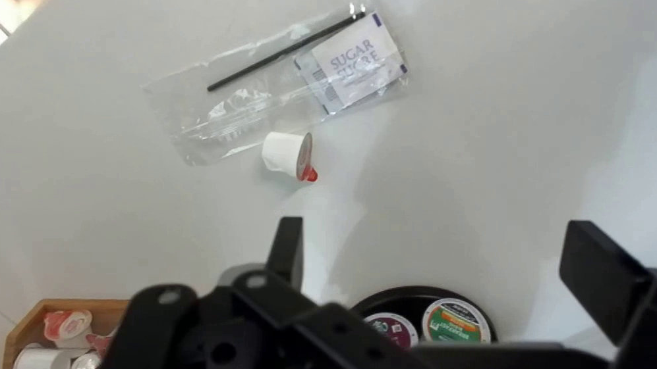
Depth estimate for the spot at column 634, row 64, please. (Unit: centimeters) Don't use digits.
thirty-one centimetres
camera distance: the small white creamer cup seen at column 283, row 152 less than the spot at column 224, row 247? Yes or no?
yes
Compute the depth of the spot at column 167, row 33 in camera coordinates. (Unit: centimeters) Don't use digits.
thirty-two centimetres
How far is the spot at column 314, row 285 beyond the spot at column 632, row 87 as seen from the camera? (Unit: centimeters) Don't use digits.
nine centimetres
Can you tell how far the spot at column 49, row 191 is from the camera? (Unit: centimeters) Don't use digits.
thirty-eight centimetres
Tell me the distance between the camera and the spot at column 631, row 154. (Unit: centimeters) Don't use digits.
thirty-four centimetres
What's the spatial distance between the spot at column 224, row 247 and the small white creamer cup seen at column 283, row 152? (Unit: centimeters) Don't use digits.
eleven centimetres
